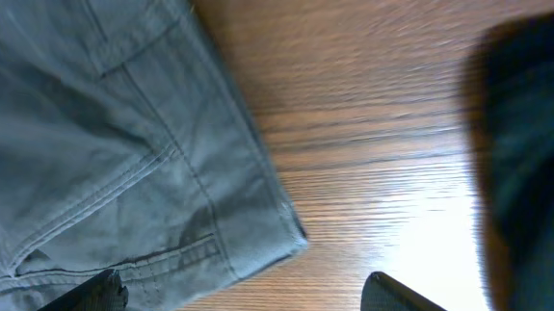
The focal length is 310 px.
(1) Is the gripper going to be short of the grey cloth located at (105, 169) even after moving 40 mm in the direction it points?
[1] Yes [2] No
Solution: 1
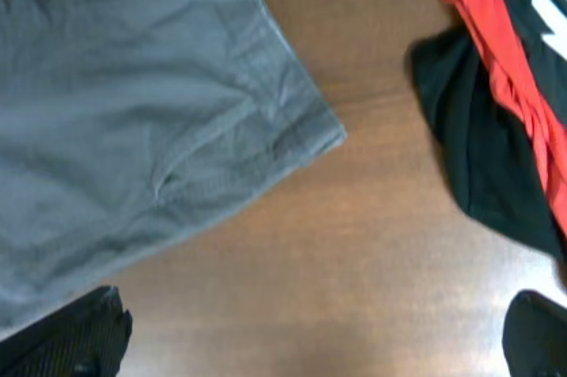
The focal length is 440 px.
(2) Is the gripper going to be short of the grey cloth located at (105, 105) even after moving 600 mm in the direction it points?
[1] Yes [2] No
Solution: 2
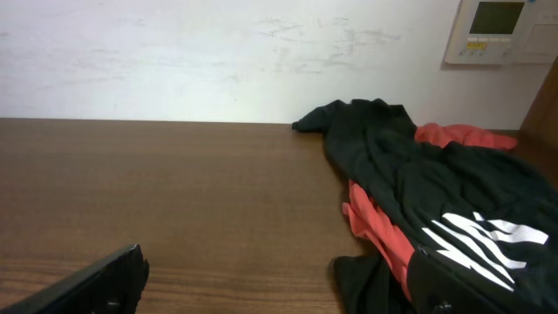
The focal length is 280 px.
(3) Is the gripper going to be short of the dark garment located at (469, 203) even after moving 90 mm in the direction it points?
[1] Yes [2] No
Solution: 1
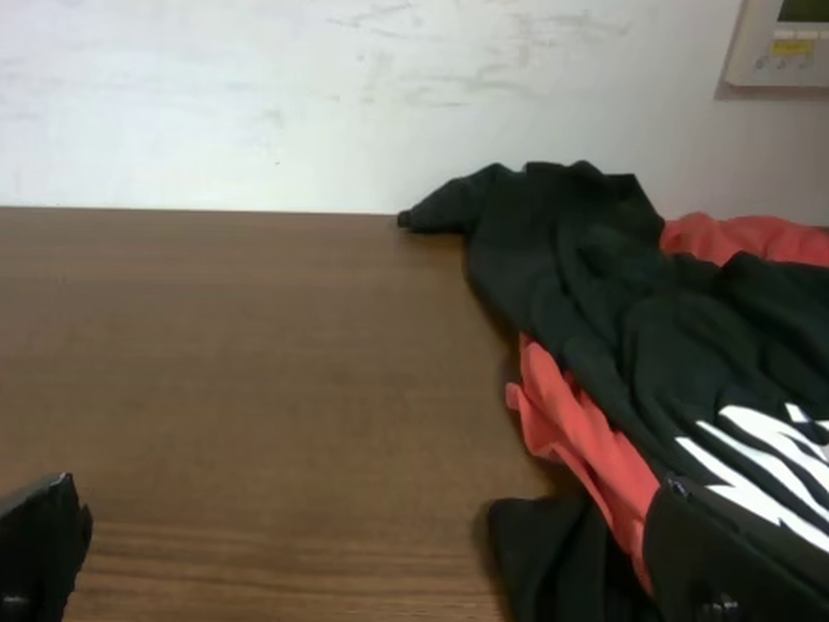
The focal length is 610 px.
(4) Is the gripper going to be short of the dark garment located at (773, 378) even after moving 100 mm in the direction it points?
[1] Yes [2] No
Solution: 1
